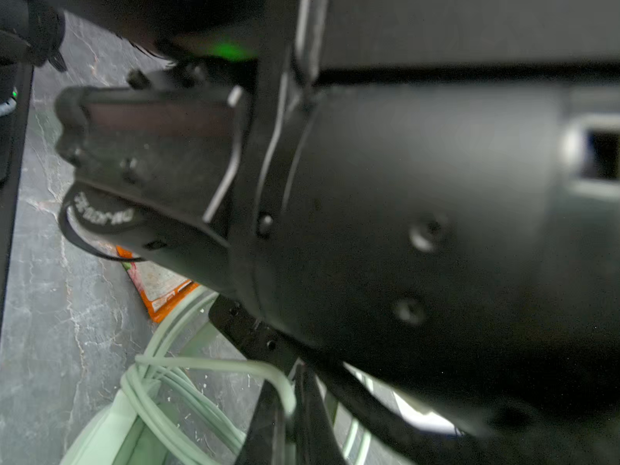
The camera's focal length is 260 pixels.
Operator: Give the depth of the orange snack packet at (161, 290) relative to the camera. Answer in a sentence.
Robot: The orange snack packet at (161, 290) is at a depth of 29.5 cm.
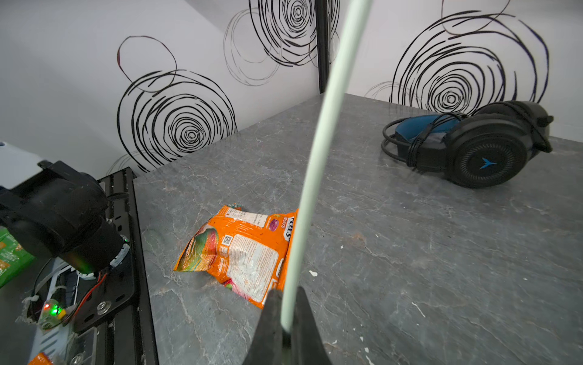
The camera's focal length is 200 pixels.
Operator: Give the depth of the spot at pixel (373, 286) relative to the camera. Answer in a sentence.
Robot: The spot at pixel (373, 286) is at a depth of 24.0 cm.
